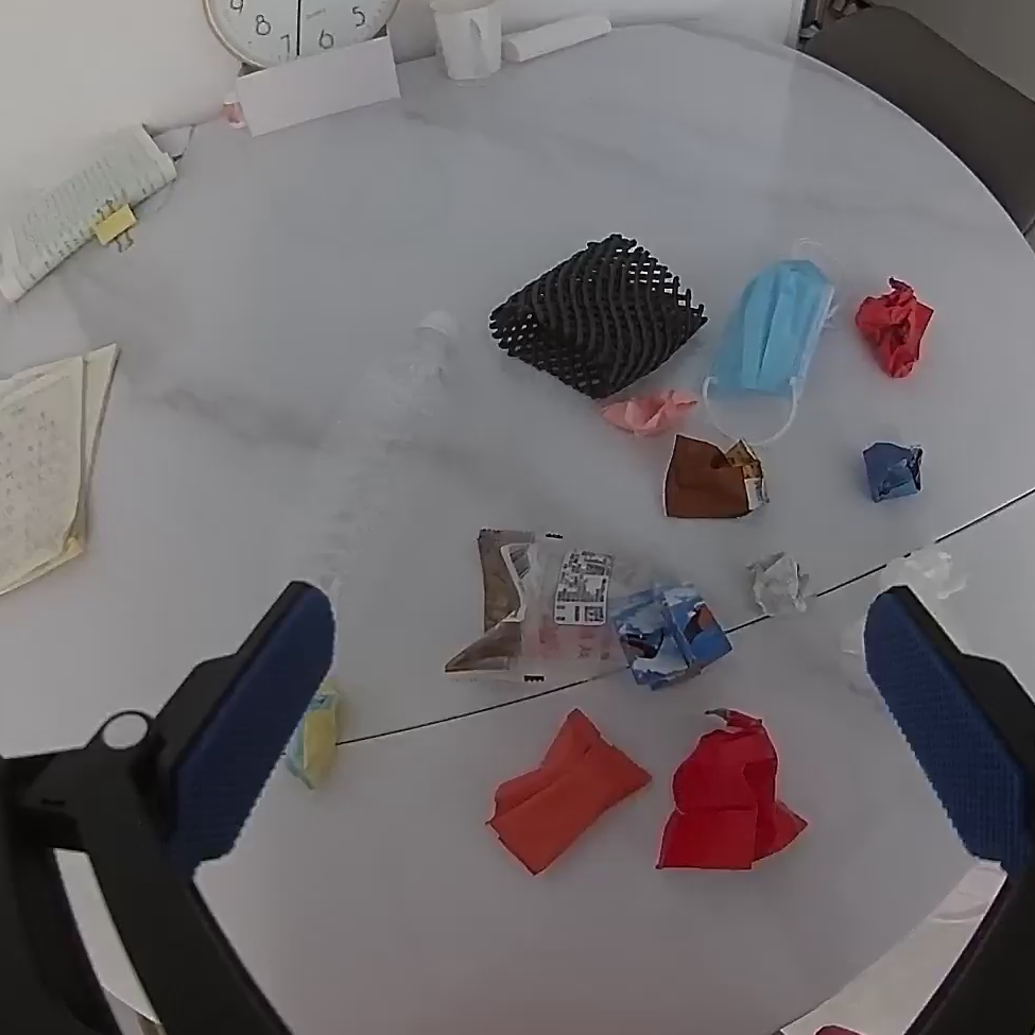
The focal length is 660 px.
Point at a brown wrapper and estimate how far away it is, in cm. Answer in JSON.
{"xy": [711, 477], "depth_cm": 40.1}
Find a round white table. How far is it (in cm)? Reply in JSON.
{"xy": [356, 238], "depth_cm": 55.3}
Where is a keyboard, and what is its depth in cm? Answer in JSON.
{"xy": [80, 211], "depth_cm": 56.3}
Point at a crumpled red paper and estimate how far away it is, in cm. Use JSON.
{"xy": [897, 328], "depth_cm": 45.7}
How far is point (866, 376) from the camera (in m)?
0.468
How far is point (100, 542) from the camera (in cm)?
38.2
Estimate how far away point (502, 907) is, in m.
0.276
